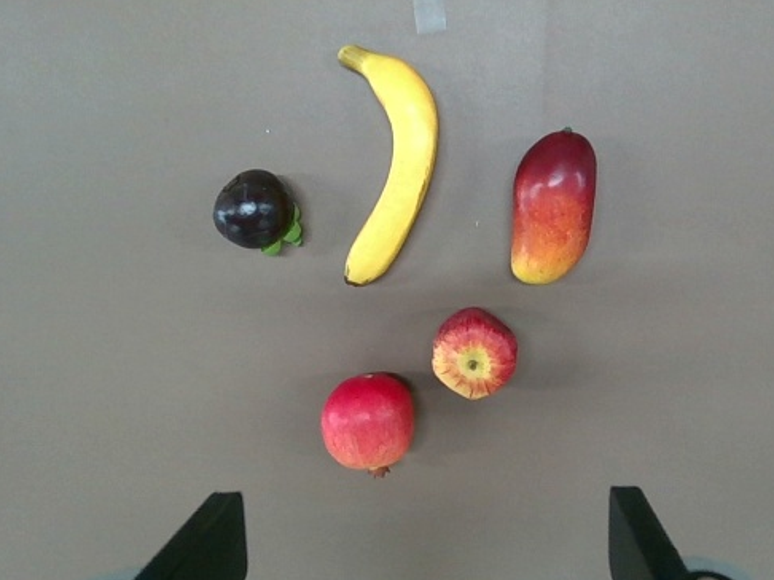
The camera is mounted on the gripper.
Would a coin placed midway between the fruit at [555, 179] and the pomegranate be on the right of the pomegranate in the photo?
A. no
B. yes
=> B
Would pushing the banana to the right, as seen from the camera, move it toward the fruit at [555, 179]?
A. no
B. yes
=> B
